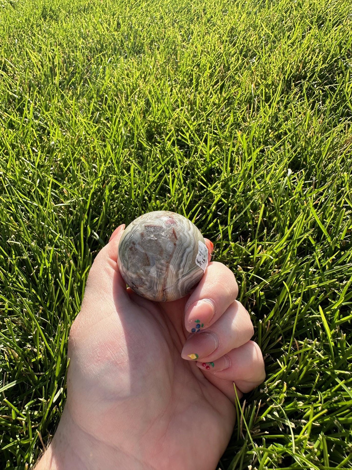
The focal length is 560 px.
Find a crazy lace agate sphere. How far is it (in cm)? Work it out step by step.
Location: (162, 255)
Edge pixels: (148, 212), (175, 300)
Size in the image = √((175 − 148)² + (300 − 212)²) = 92 px
Physical size ≈ 4.1 cm
Depth = focal length × physical size / size in the image = 560 × 4.1 / 92 = 25.0 cm
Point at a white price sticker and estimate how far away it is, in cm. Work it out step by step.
Location: (202, 255)
Edge pixels: (201, 241), (203, 270)
Size in the image = √((203 − 201)² + (270 − 241)²) = 29 px
Physical size ≈ 1.3 cm
Depth = focal length × physical size / size in the image = 560 × 1.3 / 29 = 25.1 cm
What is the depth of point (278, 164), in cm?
34.3
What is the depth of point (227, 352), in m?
0.26
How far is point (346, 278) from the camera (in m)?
0.29
